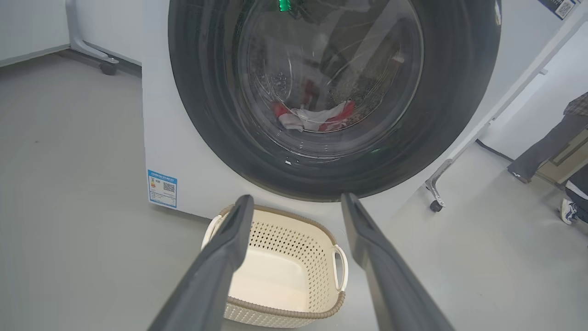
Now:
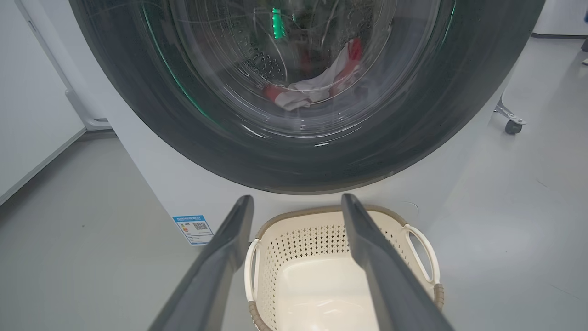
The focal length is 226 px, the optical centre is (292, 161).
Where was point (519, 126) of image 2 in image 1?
[440, 207]
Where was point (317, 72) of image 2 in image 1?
[314, 107]
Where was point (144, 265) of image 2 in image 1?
[93, 203]
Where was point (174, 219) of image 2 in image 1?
[149, 172]
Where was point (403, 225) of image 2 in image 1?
[333, 244]
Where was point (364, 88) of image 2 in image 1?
[345, 135]
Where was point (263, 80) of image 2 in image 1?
[274, 95]
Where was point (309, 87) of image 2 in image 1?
[306, 117]
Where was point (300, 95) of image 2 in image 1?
[298, 121]
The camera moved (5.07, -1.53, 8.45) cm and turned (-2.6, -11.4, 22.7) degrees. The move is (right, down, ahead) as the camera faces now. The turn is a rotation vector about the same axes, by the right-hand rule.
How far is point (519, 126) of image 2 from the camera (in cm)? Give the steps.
Match in image 1: (440, 207)
Lens distortion: too large to triangulate
Depth ≈ 80.8 cm
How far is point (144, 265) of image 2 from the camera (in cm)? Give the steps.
Match in image 1: (93, 203)
Lens distortion: too large to triangulate
Depth ≈ 50.1 cm
